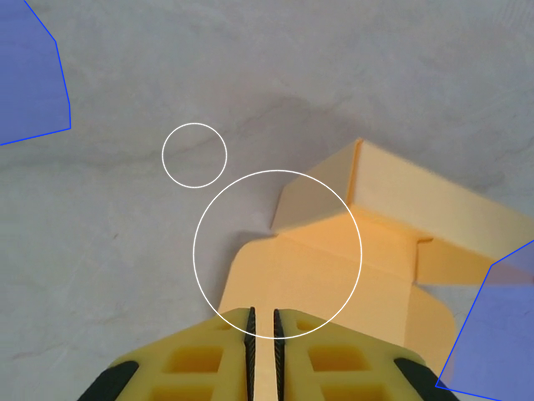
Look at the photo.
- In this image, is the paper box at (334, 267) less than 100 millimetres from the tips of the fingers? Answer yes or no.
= no
